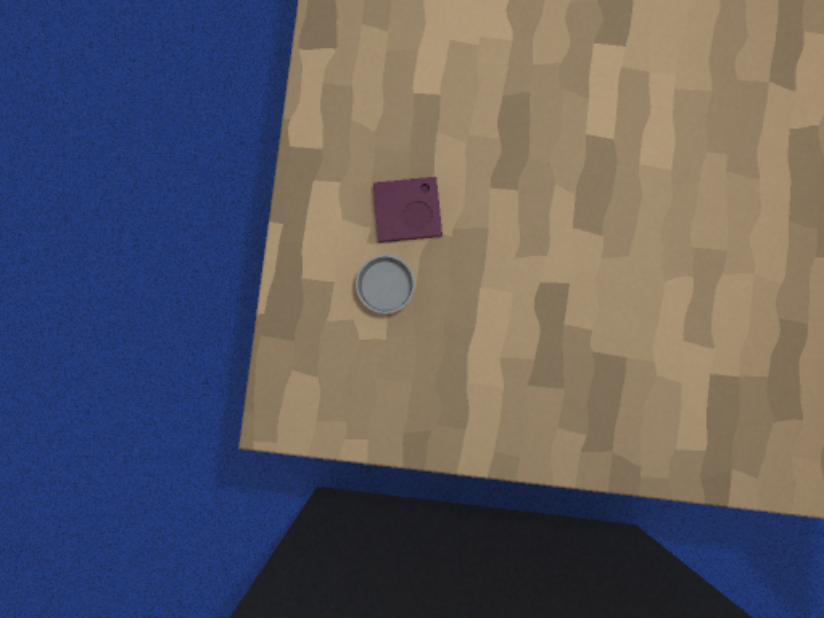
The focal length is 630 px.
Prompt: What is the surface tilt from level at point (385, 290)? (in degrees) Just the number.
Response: 0

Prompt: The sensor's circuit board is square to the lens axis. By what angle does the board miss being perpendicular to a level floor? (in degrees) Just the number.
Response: 87

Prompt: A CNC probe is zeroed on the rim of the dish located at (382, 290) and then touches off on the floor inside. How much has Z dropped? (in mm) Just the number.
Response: 21

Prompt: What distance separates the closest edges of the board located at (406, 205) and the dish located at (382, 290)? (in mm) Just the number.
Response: 18

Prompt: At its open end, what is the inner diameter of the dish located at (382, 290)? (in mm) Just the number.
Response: 58

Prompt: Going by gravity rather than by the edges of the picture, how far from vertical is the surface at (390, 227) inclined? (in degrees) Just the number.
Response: 90

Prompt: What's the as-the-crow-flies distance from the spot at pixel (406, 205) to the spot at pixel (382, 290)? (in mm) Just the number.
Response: 97

